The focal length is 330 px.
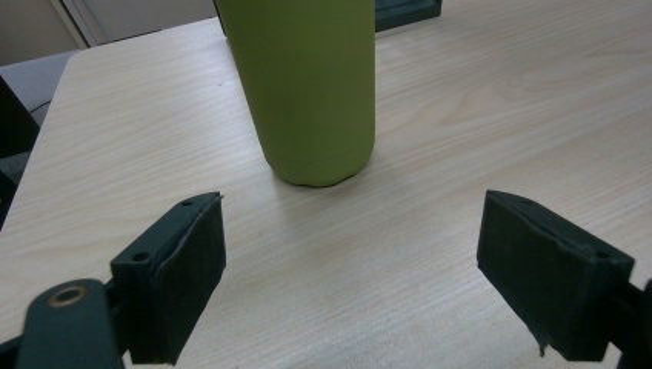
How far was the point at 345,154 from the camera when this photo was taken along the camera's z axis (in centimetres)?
18.5

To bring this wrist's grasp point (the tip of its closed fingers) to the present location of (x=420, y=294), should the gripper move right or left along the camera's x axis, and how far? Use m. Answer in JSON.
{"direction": "right", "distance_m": 0.032}

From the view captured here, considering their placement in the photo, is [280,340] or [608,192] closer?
[280,340]

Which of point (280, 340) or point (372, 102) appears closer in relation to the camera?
point (280, 340)

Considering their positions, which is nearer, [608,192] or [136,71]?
[608,192]

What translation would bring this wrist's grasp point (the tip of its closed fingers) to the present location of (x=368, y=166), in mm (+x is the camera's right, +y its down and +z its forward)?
(17, -19, 94)

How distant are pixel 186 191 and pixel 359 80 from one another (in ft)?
0.41

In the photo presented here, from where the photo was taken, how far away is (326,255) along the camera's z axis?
16.5 cm

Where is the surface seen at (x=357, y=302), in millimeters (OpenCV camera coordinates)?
(14, 51, 146)

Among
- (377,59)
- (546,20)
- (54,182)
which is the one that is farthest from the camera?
(546,20)

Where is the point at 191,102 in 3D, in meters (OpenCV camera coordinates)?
(-0.117, -0.072, 0.291)

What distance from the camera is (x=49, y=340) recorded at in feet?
0.16

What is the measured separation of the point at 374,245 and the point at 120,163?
191 millimetres

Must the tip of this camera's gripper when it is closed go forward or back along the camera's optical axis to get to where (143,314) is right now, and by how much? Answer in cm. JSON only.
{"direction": "back", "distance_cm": 4.8}

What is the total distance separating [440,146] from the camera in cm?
21.4

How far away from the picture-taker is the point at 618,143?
0.655 ft

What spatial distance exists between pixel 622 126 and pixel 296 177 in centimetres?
20.9

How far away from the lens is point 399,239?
0.550 feet

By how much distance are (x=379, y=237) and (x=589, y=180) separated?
12.2cm

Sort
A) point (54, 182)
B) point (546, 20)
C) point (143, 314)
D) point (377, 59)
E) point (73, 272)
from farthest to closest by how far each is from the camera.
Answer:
1. point (546, 20)
2. point (377, 59)
3. point (54, 182)
4. point (73, 272)
5. point (143, 314)

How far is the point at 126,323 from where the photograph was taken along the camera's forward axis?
65 millimetres

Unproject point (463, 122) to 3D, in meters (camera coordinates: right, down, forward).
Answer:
(0.095, -0.043, 0.230)

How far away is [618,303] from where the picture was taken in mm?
62

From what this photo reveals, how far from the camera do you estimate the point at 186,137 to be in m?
0.25

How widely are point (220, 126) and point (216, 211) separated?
18.1 cm

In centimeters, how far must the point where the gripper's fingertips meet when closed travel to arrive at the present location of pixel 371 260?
5.7

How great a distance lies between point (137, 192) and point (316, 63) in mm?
147
